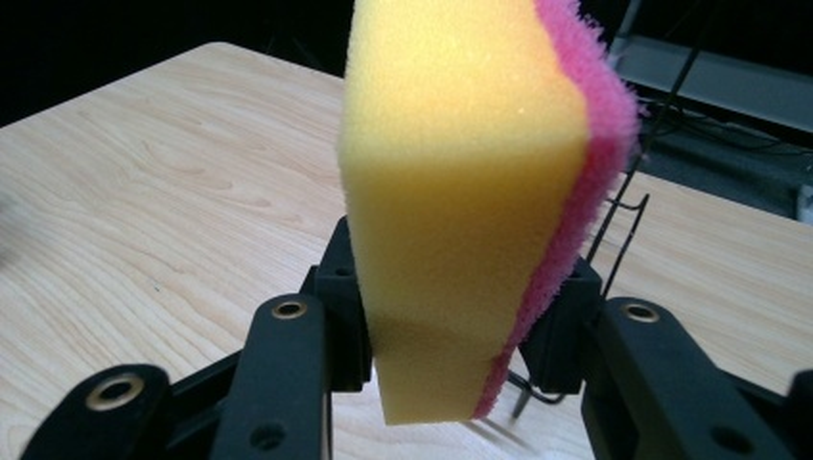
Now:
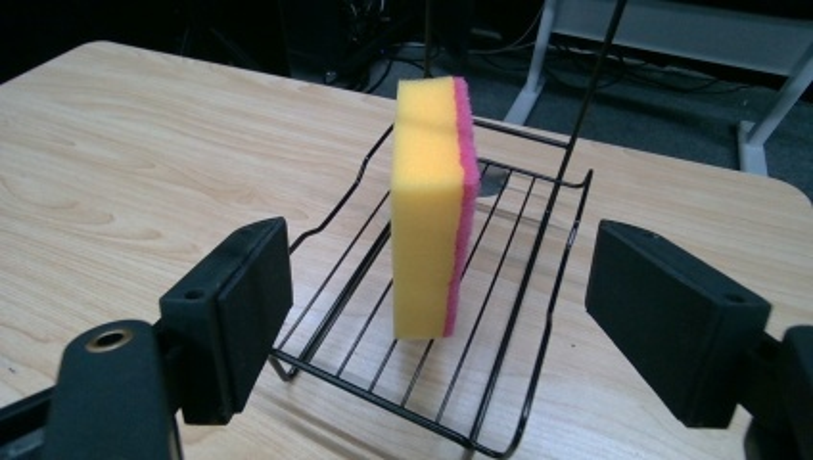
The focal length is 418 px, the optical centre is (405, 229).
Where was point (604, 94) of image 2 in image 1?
[660, 142]
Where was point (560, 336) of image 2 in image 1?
hidden
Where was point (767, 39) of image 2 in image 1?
out of view
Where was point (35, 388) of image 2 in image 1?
[174, 305]
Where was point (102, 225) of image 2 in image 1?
[223, 190]
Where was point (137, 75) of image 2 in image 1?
[250, 73]
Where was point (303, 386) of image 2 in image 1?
hidden
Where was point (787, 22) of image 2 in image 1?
out of view
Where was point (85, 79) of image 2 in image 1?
[208, 72]
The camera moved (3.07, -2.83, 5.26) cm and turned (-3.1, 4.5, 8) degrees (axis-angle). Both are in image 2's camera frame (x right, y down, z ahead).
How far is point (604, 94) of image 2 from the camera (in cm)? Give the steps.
In image 1: (660, 142)
Lens distortion: small
Corrected for the turn = (660, 142) rotated by (3.1, -4.5, -8) degrees = (605, 91)
Parallax in y = 91 − 94 = -3 px, too small to triangulate
Estimated depth ≈ 160.0 cm
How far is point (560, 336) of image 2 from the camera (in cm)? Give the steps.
In image 1: hidden, so can't triangulate
Estimated depth ≈ 25.5 cm
